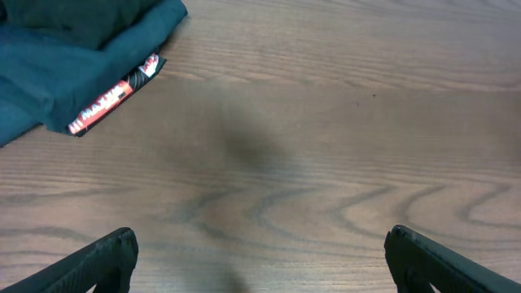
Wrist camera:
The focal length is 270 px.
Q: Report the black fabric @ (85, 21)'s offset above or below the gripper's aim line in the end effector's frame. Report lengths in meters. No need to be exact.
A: Move the gripper 0.07 m up.
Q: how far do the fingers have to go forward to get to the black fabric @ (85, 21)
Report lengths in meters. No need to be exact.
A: 0.27 m along the approach axis.
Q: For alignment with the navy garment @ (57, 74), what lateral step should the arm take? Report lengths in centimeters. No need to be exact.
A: From here, 23 cm left.
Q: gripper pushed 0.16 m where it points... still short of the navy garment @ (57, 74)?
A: yes
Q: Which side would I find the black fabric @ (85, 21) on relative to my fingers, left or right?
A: left
